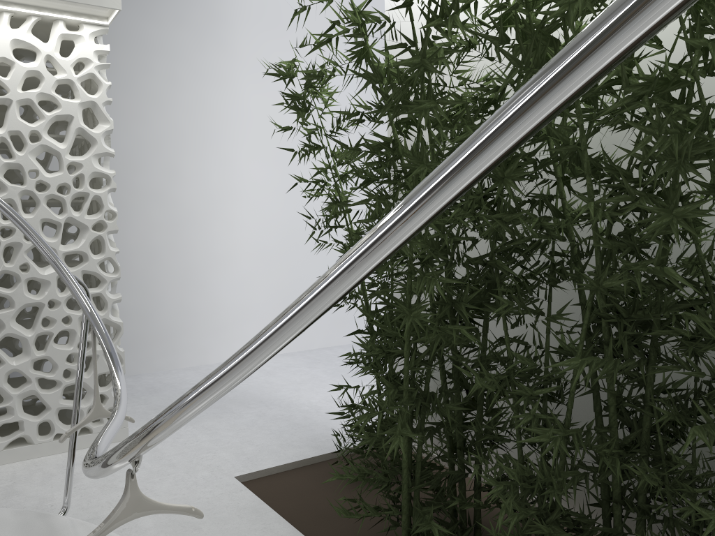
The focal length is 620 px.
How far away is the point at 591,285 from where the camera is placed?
87.9 inches

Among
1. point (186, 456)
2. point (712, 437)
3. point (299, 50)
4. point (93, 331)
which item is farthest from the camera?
point (299, 50)

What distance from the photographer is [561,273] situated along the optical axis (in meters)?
2.54

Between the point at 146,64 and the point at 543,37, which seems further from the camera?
the point at 146,64

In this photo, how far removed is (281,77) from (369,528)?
2545 mm

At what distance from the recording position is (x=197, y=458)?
14.2 feet

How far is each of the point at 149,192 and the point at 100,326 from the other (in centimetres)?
408

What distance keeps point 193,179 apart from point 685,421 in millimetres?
6124

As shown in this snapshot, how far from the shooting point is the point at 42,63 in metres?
4.34

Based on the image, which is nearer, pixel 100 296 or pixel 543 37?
pixel 543 37

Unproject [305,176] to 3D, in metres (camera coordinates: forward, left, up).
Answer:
(8.08, 0.68, 1.20)

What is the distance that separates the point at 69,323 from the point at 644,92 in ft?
13.5

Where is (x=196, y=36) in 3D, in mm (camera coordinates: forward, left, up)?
(7224, 1878, 2701)

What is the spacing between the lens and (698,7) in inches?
89.7

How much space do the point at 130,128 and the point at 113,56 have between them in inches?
30.9

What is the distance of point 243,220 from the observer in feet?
25.0

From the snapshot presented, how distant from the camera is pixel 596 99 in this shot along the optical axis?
233 centimetres

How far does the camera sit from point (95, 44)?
14.9 ft

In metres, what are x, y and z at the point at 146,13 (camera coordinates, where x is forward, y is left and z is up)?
(6.91, 2.35, 2.84)

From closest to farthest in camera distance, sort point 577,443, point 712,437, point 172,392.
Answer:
point 712,437 → point 577,443 → point 172,392

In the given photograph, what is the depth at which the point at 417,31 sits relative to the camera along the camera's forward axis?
4202 mm

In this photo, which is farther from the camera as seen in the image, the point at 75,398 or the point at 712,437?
the point at 75,398

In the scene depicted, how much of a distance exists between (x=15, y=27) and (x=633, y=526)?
16.8 ft
